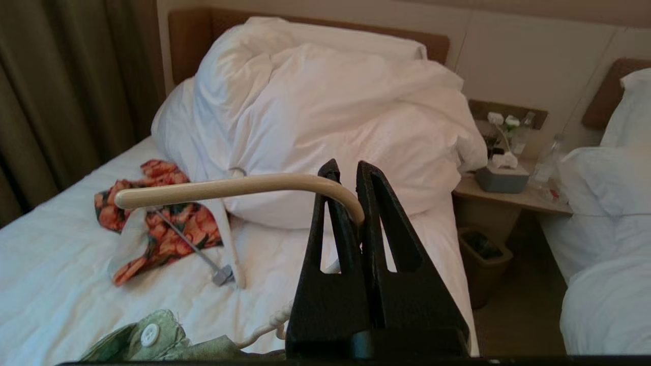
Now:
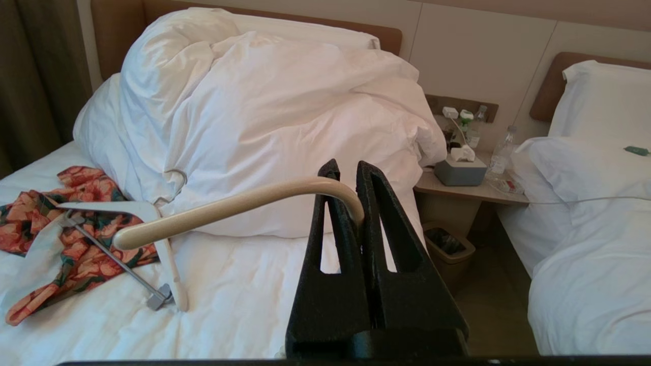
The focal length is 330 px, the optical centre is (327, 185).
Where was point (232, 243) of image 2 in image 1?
[282, 234]
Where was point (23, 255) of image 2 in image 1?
[119, 232]
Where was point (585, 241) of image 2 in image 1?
[625, 256]
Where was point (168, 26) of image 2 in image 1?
[235, 41]
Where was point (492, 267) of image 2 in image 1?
[532, 275]
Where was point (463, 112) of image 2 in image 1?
[509, 118]
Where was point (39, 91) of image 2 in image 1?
[120, 90]
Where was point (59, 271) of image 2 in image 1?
[147, 247]
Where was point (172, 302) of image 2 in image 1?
[232, 280]
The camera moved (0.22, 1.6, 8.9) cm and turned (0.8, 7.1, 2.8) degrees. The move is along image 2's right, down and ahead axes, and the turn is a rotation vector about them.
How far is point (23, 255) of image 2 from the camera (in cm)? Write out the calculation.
In image 1: (119, 232)
Lens distortion: small
Corrected for the turn = (119, 232) rotated by (-0.8, -7.1, -2.8) degrees = (59, 253)
Parallax in x = 59 - 23 = 36 px
Pixels from centre = 59 - 327 = -268 px
Depth = (focal length * move right - pixels from centre * move ahead) / parallax = (330 * 0.22 - (-268) * 8.9) / 36 = (72.6 - (-2385.2)) / 36 = 2457.8 / 36 = 68.3 cm
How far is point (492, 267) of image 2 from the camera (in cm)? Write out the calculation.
In image 1: (532, 275)
Lens distortion: small
Corrected for the turn = (532, 275) rotated by (-0.8, -7.1, -2.8) degrees = (484, 265)
Parallax in x = 484 - 492 = -8 px, too small to triangulate
Depth ≈ 168.3 cm
